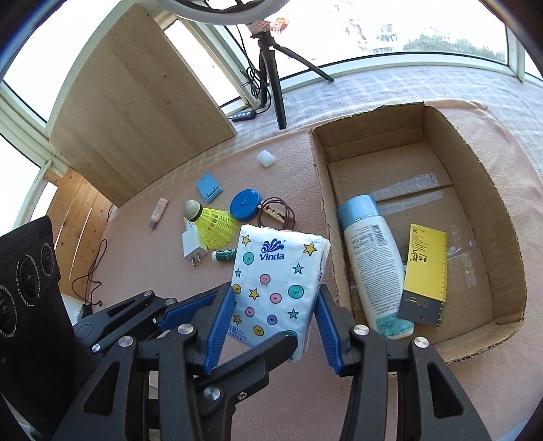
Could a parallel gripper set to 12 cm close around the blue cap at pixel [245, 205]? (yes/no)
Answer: Yes
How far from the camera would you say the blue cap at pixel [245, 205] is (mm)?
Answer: 294 mm
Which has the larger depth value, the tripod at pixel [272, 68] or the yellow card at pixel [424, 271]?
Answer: The tripod
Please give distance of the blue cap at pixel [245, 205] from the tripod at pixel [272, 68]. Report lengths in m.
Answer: 0.253 m
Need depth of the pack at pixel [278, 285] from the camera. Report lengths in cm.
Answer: 11.0 cm
